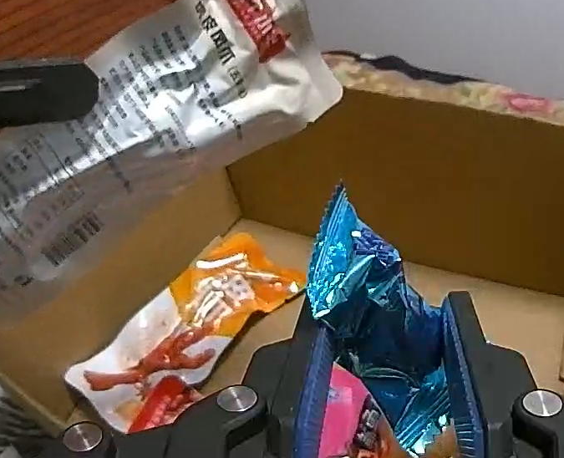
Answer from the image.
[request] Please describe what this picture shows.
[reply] Black gripper fingers are around a shiny blue foil packet in a cardboard box, with an orange and white pouch lying in the box and a silver printed package held up at the upper left.
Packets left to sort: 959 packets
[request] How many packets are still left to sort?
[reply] 959 packets
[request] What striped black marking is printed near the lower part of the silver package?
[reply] A barcode
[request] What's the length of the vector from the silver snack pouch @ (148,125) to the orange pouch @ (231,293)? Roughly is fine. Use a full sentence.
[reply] The 3D distance between the silver snack pouch @ (148,125) and the orange pouch @ (231,293) comes to 18 centimetres.
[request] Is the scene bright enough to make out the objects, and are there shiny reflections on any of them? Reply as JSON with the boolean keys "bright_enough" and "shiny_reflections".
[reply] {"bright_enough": true, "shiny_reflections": true}
